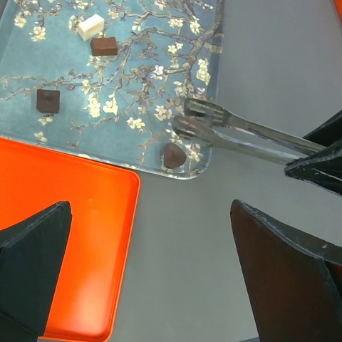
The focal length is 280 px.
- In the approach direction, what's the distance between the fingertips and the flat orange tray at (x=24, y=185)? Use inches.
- 4.5 inches.
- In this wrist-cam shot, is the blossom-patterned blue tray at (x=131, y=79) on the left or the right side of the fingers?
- Left.
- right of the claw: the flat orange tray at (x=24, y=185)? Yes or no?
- No.
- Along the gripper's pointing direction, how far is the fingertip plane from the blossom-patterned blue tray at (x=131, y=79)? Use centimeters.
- 27.1 centimeters.
